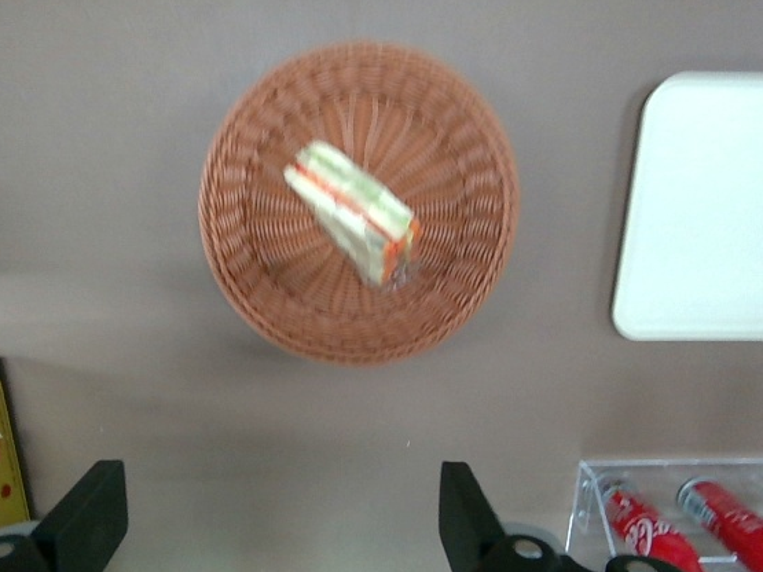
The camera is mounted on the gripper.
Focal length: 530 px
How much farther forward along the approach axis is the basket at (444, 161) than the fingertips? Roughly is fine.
approx. 382 millimeters
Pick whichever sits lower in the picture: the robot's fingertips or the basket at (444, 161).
the robot's fingertips
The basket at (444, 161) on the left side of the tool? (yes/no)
no
